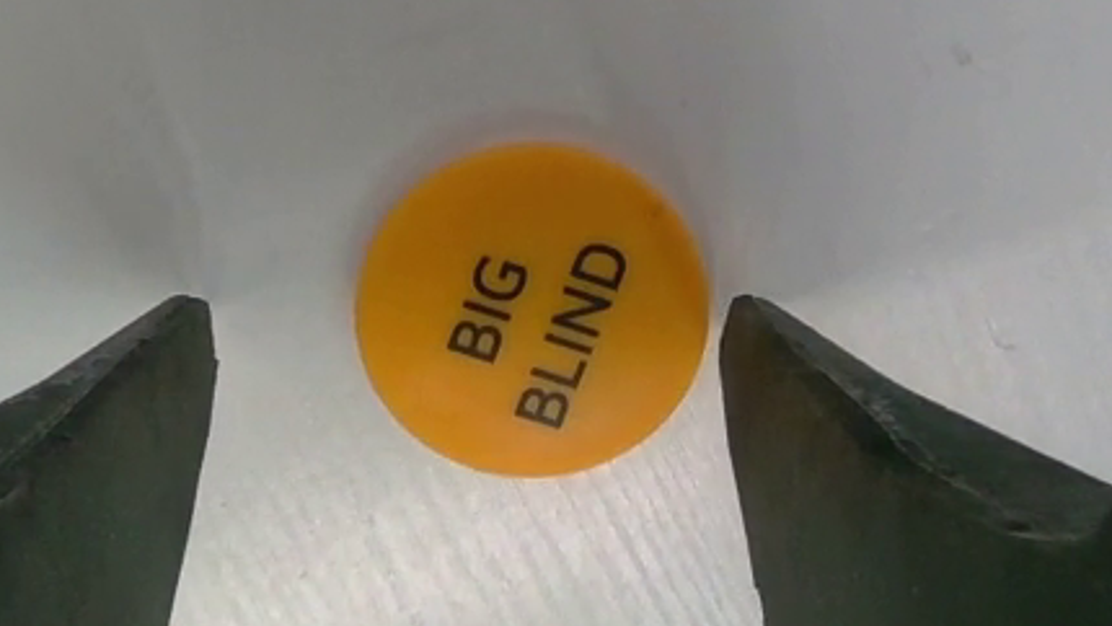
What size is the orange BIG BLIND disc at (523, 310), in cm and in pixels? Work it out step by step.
Physical size ≈ 4.7 cm
Edges: (358, 310), (707, 310)
Apparent size = 707 - 358 = 349 px
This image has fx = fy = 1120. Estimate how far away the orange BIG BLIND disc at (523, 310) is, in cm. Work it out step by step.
Distance from the camera = focal length × physical size / apparent size = 1120 × 4.7 / 349 = 15.1 cm
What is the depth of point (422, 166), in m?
0.149
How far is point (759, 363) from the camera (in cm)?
13.0
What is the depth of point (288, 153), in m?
0.149
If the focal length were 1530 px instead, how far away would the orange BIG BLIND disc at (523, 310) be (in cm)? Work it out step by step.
Distance from the camera = focal length × physical size / apparent size = 1530 × 4.7 / 349 = 20.6 cm
